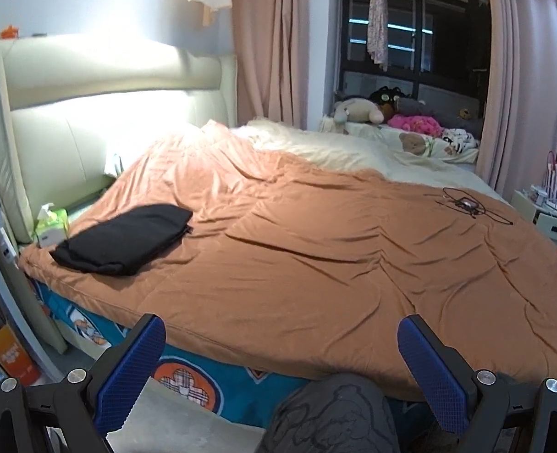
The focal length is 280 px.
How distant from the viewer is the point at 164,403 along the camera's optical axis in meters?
0.606

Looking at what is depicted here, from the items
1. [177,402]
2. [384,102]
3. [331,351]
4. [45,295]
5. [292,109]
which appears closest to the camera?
[331,351]

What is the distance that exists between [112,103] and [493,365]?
1259 mm

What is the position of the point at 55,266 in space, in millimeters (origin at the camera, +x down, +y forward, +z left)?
(82, 449, 464)

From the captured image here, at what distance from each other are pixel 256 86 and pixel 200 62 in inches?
18.01

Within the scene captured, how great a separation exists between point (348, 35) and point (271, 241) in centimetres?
246.5

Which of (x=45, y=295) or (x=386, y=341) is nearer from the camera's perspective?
(x=386, y=341)

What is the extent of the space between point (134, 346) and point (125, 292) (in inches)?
15.58

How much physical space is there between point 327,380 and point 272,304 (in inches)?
5.47

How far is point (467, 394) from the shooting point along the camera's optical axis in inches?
2.35

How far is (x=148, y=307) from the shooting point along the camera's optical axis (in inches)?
15.28

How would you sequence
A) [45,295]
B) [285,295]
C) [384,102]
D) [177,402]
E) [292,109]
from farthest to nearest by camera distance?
[384,102]
[292,109]
[177,402]
[45,295]
[285,295]

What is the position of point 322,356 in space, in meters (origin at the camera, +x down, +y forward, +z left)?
(0.154, 0.309, -0.053)

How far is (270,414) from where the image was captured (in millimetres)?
391

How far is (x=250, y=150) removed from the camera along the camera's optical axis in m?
1.179

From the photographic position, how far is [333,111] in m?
1.875

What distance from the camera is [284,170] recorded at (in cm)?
114.5

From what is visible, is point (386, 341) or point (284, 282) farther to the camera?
point (284, 282)

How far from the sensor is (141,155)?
0.863m

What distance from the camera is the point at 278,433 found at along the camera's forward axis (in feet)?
0.881

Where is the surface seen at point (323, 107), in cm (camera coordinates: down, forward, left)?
(-79.2, 175.1, -30.1)

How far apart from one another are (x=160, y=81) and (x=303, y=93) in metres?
0.939

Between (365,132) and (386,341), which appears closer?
(386,341)
